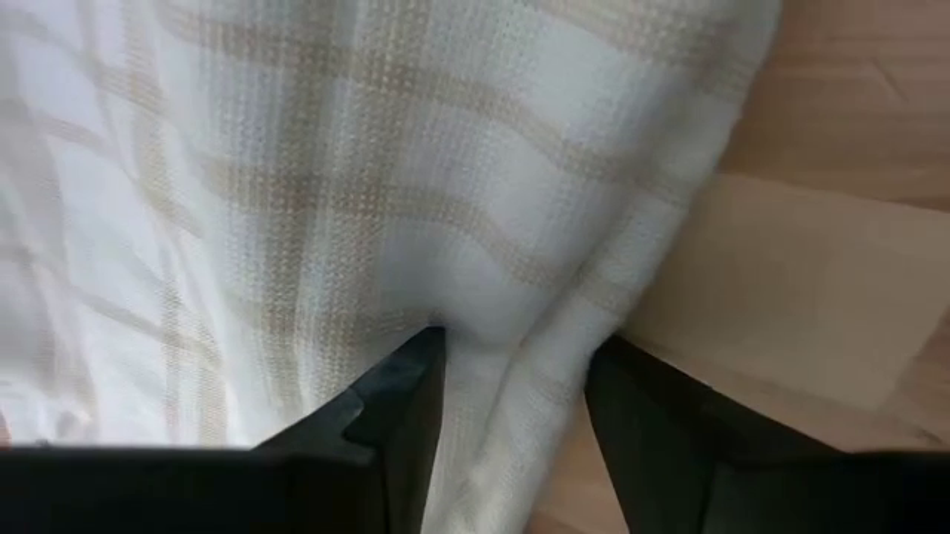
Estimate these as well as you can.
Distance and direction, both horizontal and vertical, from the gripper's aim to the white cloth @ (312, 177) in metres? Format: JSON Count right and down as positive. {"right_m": -0.041, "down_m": -0.039}
